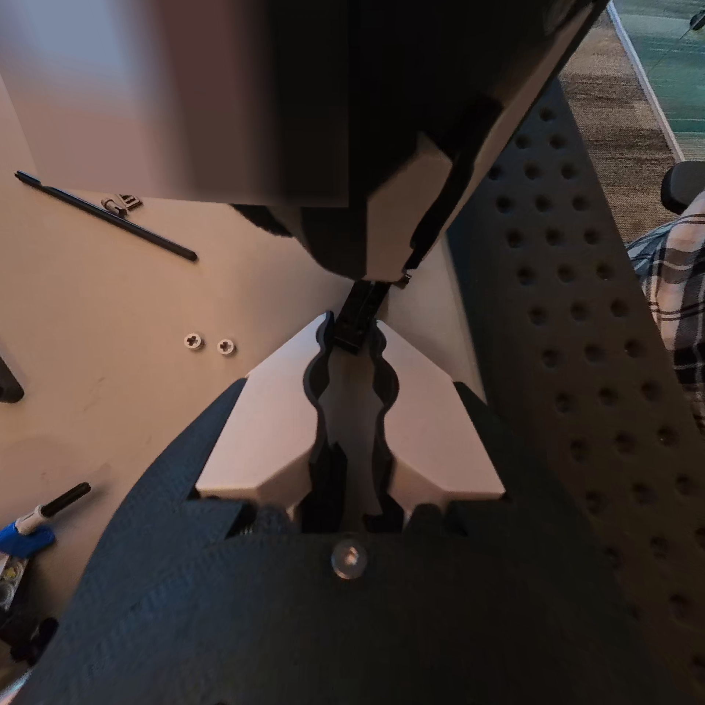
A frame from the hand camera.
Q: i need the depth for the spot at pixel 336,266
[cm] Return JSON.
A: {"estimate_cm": 6.6}
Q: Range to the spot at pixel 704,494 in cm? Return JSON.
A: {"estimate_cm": 13.6}
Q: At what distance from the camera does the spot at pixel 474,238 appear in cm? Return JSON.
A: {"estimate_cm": 16.2}
